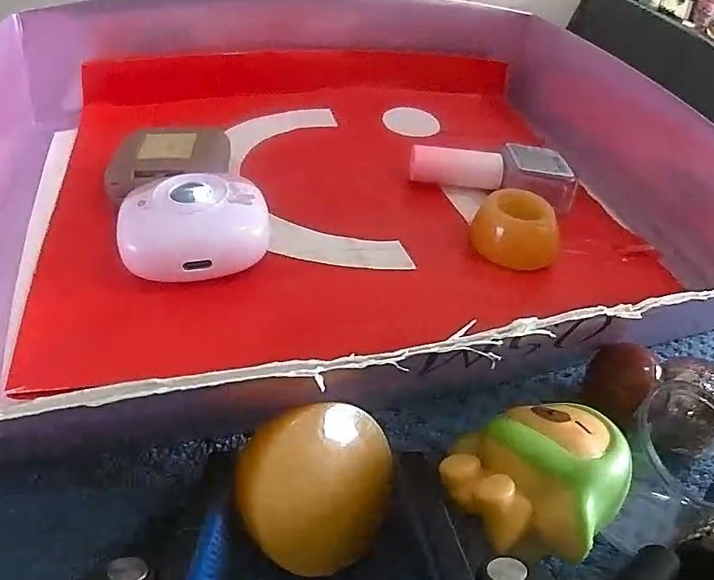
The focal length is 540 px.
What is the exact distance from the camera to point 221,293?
0.170m

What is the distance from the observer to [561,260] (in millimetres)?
212

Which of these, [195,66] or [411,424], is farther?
[195,66]

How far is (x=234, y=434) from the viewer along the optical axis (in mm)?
130

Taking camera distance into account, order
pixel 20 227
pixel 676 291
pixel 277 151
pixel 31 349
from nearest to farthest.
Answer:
pixel 31 349 < pixel 20 227 < pixel 676 291 < pixel 277 151

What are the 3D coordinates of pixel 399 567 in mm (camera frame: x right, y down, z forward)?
(11, 64, 114)

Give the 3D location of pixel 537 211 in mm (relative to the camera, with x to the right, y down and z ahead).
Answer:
(73, -32, 207)

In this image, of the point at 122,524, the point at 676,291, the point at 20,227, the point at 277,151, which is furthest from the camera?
the point at 277,151

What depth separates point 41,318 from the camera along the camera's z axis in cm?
14.8

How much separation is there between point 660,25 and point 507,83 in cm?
118.1

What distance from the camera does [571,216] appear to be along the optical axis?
0.241 meters

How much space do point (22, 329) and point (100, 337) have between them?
27mm

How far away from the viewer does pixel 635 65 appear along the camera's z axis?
3.979 ft

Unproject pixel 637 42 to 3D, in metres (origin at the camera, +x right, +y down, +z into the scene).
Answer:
(0.759, -0.672, 1.194)

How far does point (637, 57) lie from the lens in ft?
3.939

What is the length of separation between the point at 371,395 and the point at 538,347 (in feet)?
0.147

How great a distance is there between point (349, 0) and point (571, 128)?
15.0 centimetres

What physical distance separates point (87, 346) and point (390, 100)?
22.9 cm

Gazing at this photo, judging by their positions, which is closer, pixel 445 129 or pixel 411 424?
pixel 411 424

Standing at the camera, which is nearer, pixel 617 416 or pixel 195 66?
pixel 617 416

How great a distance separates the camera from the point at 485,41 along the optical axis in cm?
31.1

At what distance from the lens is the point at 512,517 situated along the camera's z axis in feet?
0.327

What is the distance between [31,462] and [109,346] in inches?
1.68
